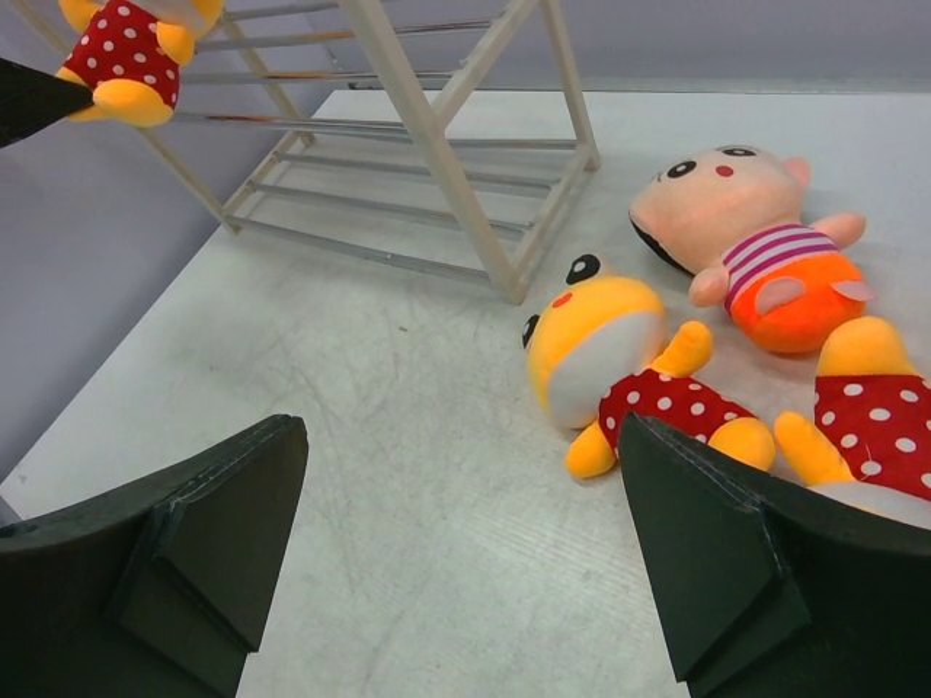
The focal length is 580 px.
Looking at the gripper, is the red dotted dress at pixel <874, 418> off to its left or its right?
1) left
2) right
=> 2
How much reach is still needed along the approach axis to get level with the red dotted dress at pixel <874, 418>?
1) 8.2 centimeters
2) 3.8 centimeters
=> 1
